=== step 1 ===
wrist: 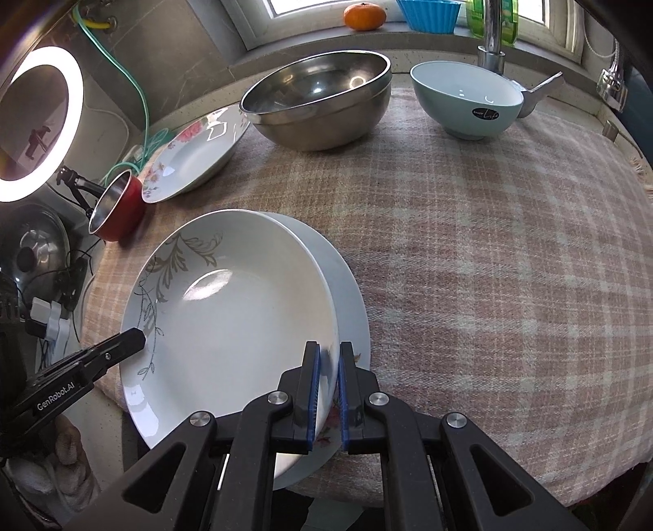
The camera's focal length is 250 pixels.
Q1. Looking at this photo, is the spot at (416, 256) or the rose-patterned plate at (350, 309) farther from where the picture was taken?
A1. That's the spot at (416, 256).

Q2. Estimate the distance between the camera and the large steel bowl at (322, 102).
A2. The camera is 146mm from the large steel bowl at (322, 102).

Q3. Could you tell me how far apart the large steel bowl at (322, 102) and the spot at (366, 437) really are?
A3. It's about 193mm.

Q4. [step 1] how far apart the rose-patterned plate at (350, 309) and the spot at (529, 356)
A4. Close to 128mm.

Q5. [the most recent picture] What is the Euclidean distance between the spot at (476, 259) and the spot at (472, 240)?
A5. ~15mm

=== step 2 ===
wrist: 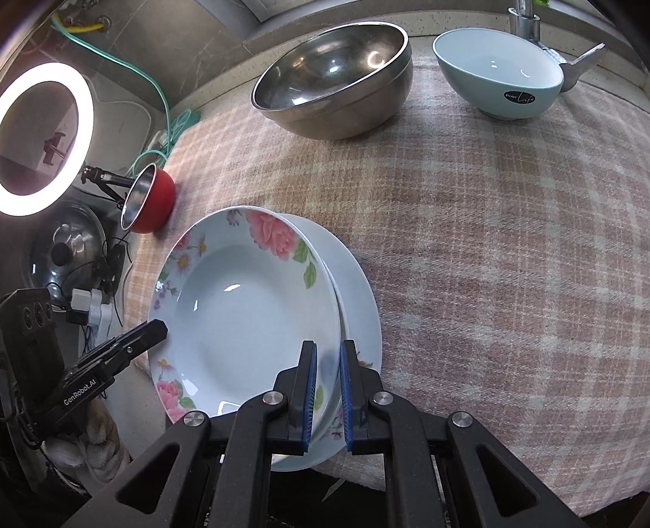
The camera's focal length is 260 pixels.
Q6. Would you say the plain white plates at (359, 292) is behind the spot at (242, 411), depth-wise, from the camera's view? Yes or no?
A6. Yes.

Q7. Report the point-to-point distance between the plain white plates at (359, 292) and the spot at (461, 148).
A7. Best guess: 145mm.

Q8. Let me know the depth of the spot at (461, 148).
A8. The camera is 170mm from the spot at (461, 148).

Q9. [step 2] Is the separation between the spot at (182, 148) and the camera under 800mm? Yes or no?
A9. Yes.

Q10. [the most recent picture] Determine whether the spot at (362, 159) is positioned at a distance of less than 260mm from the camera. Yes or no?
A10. Yes.

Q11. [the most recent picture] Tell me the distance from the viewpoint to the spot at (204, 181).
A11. The camera is 313mm from the spot at (204, 181).

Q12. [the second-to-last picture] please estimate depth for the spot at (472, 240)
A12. Approximately 161mm.

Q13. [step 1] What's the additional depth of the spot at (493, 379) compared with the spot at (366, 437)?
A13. About 63mm.

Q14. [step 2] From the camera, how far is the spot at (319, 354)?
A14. It's 132mm away.

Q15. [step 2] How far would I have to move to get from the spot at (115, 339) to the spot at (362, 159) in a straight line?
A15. I get 277mm.

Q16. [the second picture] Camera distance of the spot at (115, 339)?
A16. Maybe 172mm.

